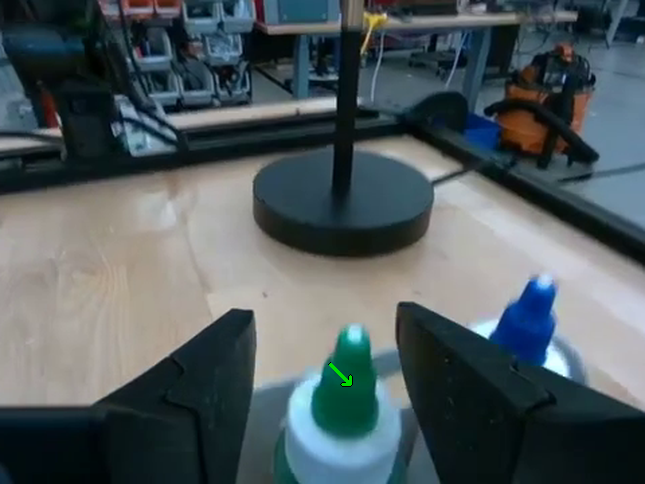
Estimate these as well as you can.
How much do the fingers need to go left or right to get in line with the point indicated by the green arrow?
For the point indicated by the green arrow: 0.3 cm right.

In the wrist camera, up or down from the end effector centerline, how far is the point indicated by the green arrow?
Go 0.3 cm down.

